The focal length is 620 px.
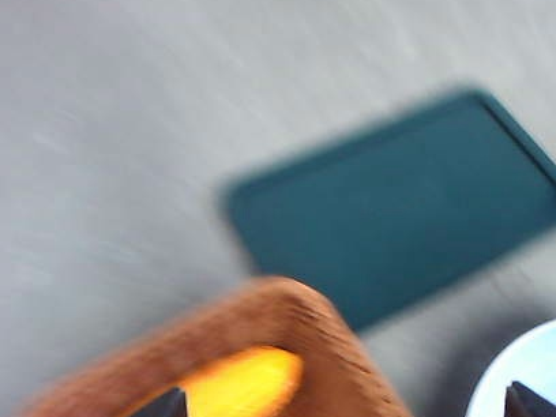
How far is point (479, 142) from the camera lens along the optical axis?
53.8 centimetres

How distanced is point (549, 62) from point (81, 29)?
18.18 inches

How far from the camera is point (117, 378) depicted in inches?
14.89

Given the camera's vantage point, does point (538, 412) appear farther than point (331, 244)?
No

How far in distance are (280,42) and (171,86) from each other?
0.381 ft

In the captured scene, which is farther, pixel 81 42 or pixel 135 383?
pixel 81 42

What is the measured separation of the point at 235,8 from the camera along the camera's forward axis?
0.663 metres

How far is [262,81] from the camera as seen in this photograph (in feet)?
1.973

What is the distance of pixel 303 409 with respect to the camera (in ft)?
1.320

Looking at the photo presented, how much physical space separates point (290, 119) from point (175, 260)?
0.171 m

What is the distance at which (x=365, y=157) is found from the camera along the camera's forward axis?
534 mm

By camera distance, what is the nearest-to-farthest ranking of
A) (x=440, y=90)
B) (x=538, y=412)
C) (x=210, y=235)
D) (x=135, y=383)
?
(x=538, y=412), (x=135, y=383), (x=210, y=235), (x=440, y=90)

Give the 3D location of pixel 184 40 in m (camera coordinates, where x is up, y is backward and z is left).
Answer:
(0.164, -0.639, 0.090)

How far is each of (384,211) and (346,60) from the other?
18.6 centimetres

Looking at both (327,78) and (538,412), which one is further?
(327,78)

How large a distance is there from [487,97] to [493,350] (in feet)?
0.833

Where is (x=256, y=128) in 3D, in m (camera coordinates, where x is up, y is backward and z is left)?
(0.071, -0.567, 0.018)

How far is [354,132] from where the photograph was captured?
0.553 meters

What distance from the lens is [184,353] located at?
15.46 inches

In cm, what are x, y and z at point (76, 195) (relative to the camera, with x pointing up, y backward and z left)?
(1.0, -53.3, 16.2)

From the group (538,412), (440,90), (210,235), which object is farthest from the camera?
(440,90)

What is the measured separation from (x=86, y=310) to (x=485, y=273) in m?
0.301

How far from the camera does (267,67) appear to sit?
61.1 centimetres
